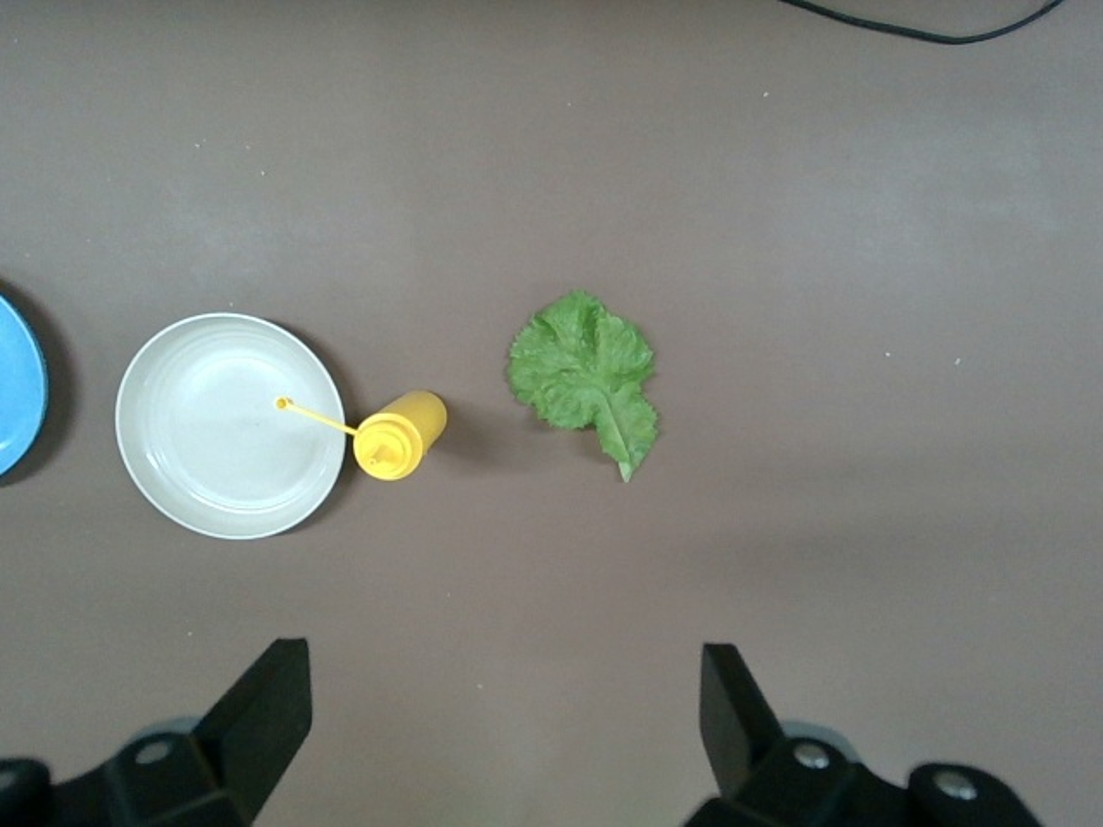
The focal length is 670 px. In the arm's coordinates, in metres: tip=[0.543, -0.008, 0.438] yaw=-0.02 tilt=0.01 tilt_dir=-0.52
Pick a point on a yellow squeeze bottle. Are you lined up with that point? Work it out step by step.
Yellow squeeze bottle: at (400, 433)
Spot straight below the gripper: (536, 425)
Gap right in the picture ≈ -0.089 m
Gap up in the picture ≈ 0.016 m
Picture right, in the arm's axes = (cos(yaw), sin(yaw)) = (cos(-0.02), sin(-0.02)) = (1.000, -0.020)
Picture up, in the arm's axes = (-sin(yaw), cos(yaw)) = (0.020, 1.000)
Move = gap right · picture right + gap up · picture up = -0.089 · (1.000, -0.020) + 0.016 · (0.020, 1.000) = (-0.089, 0.018) m
Goal = tip + move = (0.543, -0.008) + (-0.089, 0.018) = (0.454, 0.010) m
Length of the move = √((-0.089)² + 0.018²) = 0.091 m
Lined up (within 0.02 m)? 0.091 ≥ 0.02, so no
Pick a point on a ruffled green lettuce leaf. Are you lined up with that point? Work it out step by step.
Ruffled green lettuce leaf: at (588, 371)
Spot straight below the gripper: (536, 425)
Gap right in the picture ≈ 0.045 m
Gap up in the picture ≈ 0.049 m
Picture right, in the arm's axes = (cos(yaw), sin(yaw)) = (cos(-0.02), sin(-0.02)) = (1.000, -0.020)
Picture up, in the arm's axes = (-sin(yaw), cos(yaw)) = (0.020, 1.000)
Move = gap right · picture right + gap up · picture up = 0.045 · (1.000, -0.020) + 0.049 · (0.020, 1.000) = (0.046, 0.048) m
Goal = tip + move = (0.543, -0.008) + (0.046, 0.048) = (0.589, 0.040) m
Length of the move = √(0.046² + 0.048²) = 0.066 m
Lined up (within 0.02 m)? 0.066 ≥ 0.02, so no
